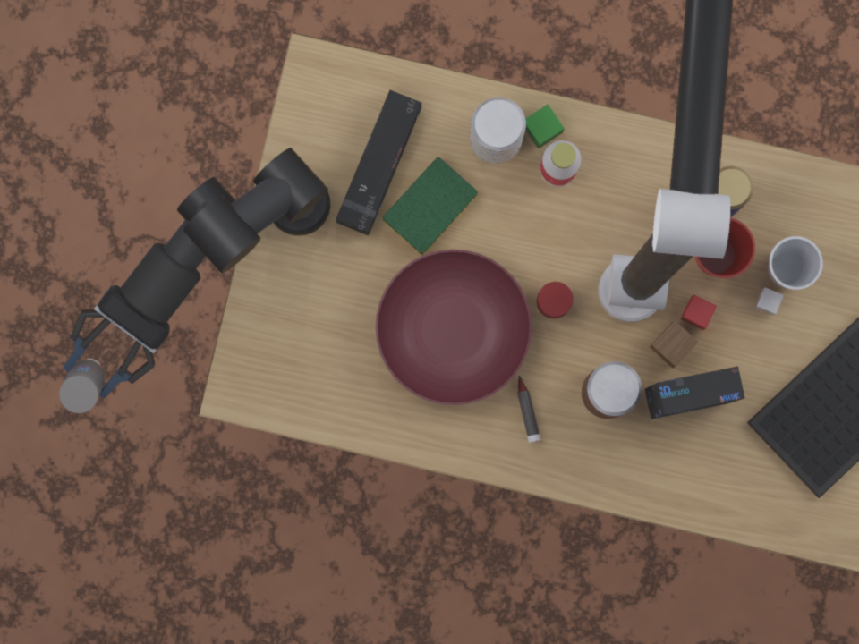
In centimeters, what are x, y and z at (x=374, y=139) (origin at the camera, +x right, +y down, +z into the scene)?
(-6.9, -22.9, 303.3)

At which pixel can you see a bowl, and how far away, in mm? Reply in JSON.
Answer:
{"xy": [453, 326], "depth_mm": 3051}

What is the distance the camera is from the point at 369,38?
13.167 ft

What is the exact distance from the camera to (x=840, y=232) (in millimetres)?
3065

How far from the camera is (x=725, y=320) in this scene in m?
3.06

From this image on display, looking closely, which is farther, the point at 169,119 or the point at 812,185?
the point at 169,119

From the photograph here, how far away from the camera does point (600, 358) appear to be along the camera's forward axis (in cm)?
305.3

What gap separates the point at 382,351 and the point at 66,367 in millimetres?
388

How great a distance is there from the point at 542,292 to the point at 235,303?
388 mm

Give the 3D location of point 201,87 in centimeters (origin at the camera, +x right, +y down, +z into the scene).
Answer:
(-37.7, -38.8, 400.7)

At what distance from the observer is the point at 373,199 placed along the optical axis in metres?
3.03

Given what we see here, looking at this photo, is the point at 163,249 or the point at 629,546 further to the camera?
the point at 629,546

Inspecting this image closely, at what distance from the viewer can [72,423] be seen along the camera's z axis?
13.014 feet

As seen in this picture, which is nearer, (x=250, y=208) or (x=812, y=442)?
(x=250, y=208)

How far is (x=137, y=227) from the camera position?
157.09 inches

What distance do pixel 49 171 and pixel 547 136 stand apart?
1.24 meters

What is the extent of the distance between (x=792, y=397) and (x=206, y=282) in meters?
1.27

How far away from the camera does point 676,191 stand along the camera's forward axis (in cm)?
234.6
